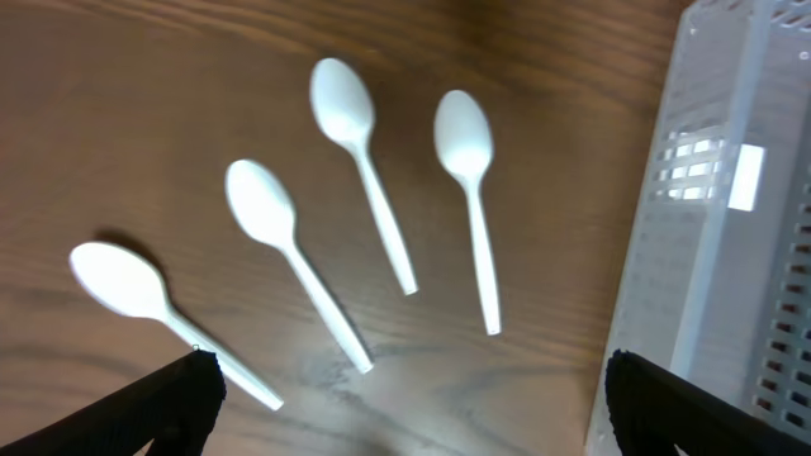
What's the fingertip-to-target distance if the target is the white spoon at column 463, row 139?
20.7 cm
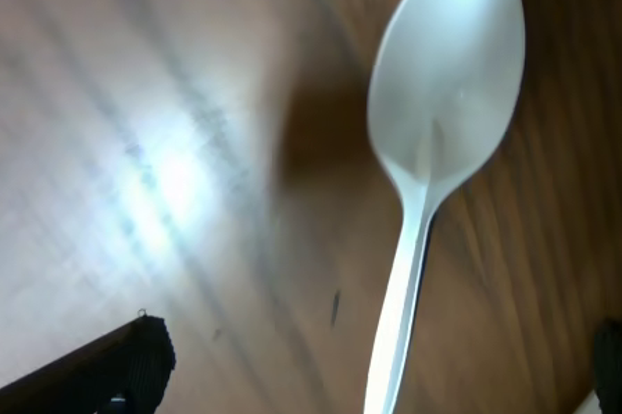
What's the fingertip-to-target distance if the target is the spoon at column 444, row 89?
6.4 cm
